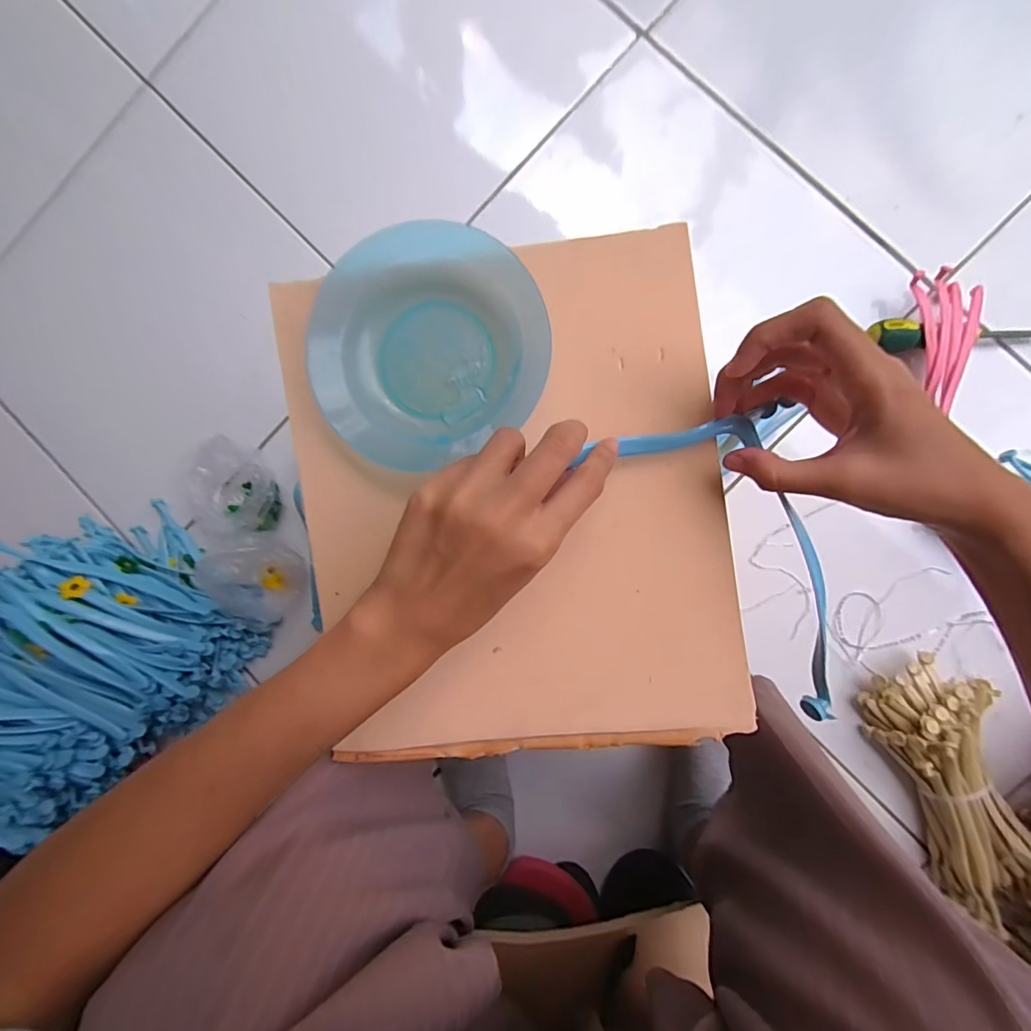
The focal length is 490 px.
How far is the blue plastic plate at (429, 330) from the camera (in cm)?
26.9
